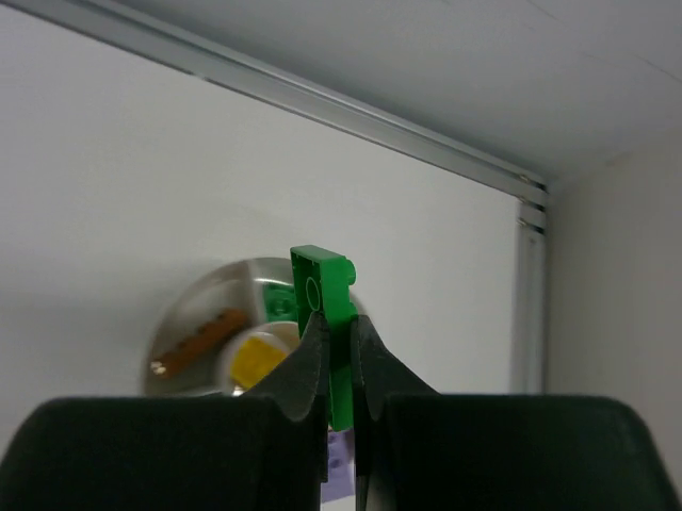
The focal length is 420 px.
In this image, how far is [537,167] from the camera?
516mm

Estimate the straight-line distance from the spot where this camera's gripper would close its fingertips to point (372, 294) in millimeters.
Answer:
240

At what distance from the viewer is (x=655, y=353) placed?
0.389 meters

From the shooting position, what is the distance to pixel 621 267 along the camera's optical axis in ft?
1.444

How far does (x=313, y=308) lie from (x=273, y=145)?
27.2 cm

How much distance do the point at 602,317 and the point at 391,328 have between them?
241mm

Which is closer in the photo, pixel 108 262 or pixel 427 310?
pixel 108 262

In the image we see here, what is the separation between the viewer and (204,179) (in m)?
0.351

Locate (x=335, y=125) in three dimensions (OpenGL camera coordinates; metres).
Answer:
(-0.011, 0.132, -0.413)

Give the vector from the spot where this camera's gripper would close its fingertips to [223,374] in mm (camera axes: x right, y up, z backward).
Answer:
(-67, -41, -85)

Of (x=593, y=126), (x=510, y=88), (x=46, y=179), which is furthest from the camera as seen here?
(x=593, y=126)

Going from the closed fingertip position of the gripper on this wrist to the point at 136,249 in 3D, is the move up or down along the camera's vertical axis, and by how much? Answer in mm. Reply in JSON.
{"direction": "up", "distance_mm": 30}

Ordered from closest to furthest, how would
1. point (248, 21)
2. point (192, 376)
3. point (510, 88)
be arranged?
point (192, 376) < point (248, 21) < point (510, 88)

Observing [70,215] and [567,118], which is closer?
[70,215]

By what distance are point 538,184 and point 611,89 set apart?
0.497 ft

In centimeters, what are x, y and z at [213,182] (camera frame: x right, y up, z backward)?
(-11.2, 6.4, -35.3)

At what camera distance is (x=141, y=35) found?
1.204ft

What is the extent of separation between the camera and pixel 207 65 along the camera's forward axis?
0.381 m

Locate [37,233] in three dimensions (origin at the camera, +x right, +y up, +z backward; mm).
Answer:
(-222, 18, -299)

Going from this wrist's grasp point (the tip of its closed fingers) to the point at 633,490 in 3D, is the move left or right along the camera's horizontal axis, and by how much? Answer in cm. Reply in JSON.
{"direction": "right", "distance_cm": 2.2}

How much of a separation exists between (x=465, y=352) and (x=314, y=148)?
0.246m

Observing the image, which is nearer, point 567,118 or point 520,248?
point 567,118

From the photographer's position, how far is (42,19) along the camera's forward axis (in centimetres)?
33.5

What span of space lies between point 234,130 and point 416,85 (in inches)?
7.34

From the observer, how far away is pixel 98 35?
35.0 cm

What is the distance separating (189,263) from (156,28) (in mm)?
220

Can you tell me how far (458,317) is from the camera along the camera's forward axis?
1.370 feet
